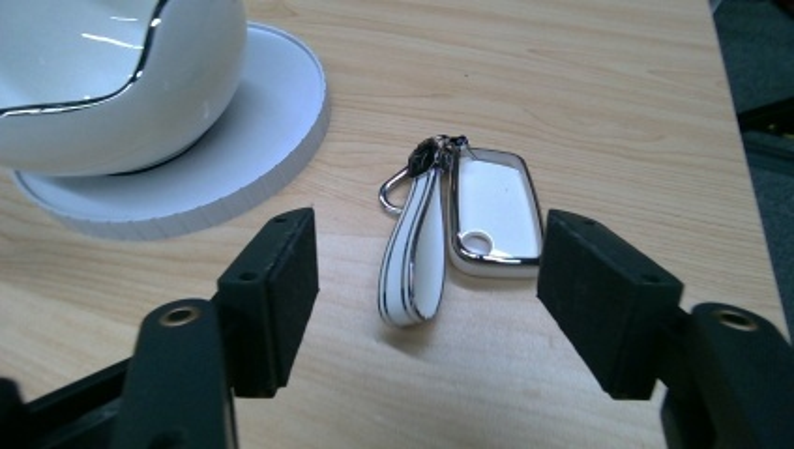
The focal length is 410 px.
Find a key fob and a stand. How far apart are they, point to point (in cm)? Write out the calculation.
Key fob: pixel (495, 210), depth ≈ 17.9 cm
Stand: pixel (251, 150), depth ≈ 20.3 cm
Gap across the image ≈ 12.0 cm
Depth gap = 20.3 − 17.9 = 2.4 cm
Total distance = √(gap across the image² + depth gap²) = √(12.0² + 2.4²) = 12.2 cm
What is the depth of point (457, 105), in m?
0.240
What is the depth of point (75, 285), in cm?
17.8
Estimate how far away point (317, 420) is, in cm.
14.5
